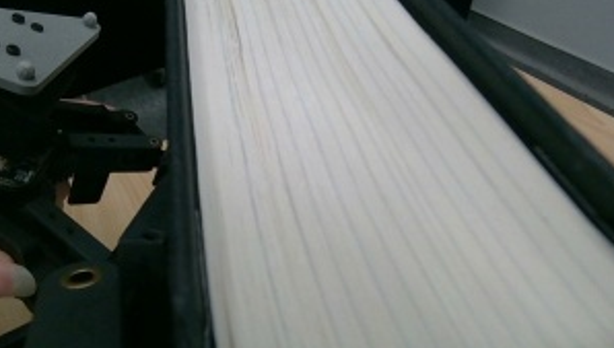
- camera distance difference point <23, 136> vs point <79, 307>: 0.117 meters
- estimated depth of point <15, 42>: 0.166 meters
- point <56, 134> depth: 0.207 meters
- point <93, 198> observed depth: 0.236 meters
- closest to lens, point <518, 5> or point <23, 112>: point <23, 112>
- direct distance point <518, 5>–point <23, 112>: 1.680 meters
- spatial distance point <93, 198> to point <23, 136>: 0.065 meters
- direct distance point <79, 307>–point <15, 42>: 0.150 meters
